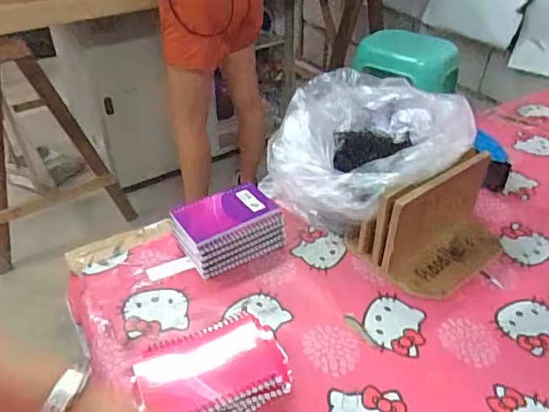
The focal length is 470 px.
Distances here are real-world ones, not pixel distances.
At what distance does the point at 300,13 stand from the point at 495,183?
2.00 meters

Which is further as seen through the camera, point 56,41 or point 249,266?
point 56,41

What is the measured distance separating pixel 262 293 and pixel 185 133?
1.40 meters

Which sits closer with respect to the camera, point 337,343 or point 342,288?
point 337,343

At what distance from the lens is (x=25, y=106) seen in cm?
204.0

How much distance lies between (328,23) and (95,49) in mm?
1262

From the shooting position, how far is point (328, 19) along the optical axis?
245.7 cm

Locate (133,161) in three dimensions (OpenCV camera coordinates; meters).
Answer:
(-0.587, -0.187, 1.966)

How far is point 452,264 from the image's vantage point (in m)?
0.64

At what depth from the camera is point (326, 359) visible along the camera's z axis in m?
0.53

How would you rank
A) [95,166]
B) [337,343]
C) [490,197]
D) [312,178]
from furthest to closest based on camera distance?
[95,166] → [490,197] → [312,178] → [337,343]

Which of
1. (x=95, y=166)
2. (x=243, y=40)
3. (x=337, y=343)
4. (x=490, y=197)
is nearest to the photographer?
(x=337, y=343)

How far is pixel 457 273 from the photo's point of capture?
2.076 ft

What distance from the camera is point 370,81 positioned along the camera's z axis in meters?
0.75

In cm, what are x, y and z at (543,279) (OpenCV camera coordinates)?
(35.8, 9.8, 63.1)

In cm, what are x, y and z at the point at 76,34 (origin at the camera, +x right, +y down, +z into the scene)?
(-70.1, -60.9, 167.0)

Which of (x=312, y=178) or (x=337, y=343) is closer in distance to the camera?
(x=337, y=343)

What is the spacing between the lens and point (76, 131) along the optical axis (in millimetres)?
1594

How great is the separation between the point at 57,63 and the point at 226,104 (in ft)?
2.14

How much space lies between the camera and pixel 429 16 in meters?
1.92

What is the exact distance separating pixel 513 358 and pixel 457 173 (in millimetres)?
228

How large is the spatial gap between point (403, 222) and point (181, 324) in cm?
30.4

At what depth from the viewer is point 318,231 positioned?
0.70m
